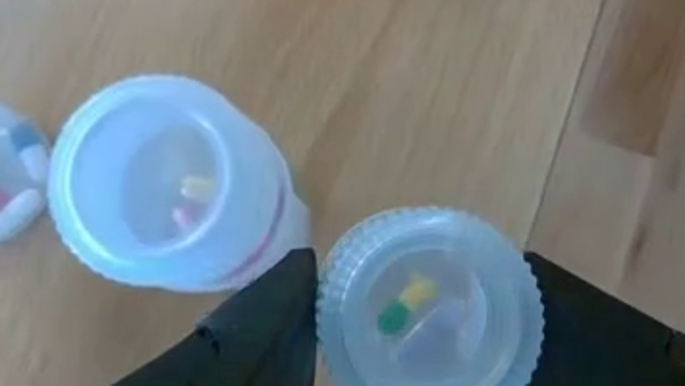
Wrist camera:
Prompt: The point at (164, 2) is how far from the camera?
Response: about 162 mm

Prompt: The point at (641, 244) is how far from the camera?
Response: about 285 mm

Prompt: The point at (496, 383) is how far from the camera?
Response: about 86 mm

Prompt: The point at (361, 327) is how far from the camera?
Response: about 87 mm

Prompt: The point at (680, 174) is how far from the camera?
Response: about 288 mm

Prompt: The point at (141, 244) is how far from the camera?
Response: about 96 mm

